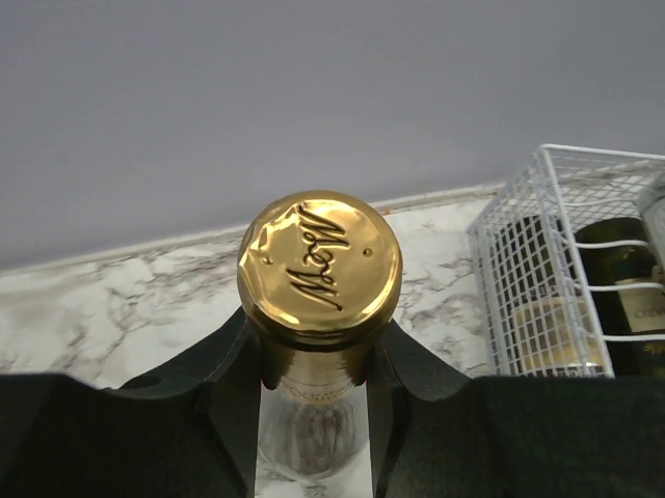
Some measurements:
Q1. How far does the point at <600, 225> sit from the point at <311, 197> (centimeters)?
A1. 42.2 centimeters

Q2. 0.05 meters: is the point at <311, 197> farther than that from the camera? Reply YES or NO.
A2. YES

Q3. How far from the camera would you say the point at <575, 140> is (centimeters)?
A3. 47.6 centimeters

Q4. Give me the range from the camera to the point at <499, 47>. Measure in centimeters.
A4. 31.1 centimeters

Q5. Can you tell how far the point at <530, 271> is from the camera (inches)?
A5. 13.5 inches

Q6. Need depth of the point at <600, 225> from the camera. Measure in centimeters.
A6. 41.5 centimeters

